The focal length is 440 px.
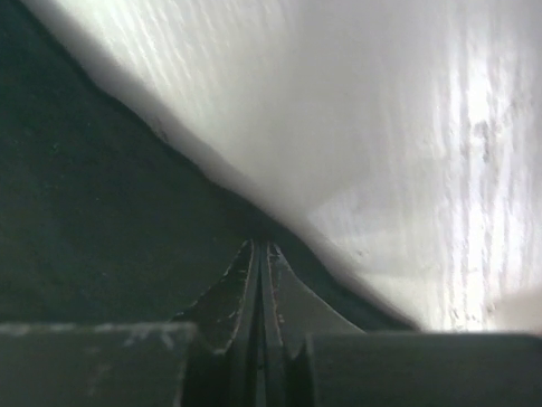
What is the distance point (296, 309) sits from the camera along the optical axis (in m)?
0.088

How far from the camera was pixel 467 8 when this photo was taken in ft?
0.288

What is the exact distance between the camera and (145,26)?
10.6cm

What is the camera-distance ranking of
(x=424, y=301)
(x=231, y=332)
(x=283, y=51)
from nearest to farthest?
(x=231, y=332) < (x=283, y=51) < (x=424, y=301)

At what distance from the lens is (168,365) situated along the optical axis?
3.2cm

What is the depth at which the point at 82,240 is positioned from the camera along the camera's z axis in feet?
0.552

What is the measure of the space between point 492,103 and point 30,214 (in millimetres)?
159

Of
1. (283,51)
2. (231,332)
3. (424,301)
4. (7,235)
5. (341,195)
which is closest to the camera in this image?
(231,332)

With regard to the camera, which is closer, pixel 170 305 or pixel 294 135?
pixel 294 135

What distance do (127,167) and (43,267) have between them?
8.1cm

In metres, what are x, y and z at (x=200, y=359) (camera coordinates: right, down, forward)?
(-0.006, 0.013, 0.036)

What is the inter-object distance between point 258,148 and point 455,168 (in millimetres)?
53

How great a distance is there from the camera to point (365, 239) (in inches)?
5.42

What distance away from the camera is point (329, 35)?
98mm

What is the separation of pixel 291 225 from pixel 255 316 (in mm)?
57

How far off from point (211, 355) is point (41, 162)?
131 mm

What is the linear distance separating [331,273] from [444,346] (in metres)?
0.119

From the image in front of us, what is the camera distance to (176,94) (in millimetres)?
118

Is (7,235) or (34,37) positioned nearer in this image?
(34,37)

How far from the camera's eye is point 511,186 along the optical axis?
0.372ft

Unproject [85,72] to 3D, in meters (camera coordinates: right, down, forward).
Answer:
(-0.052, -0.036, 0.119)

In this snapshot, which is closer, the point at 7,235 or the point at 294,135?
the point at 294,135

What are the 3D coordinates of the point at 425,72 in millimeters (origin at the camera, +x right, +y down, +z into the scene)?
(35, -30, 99)
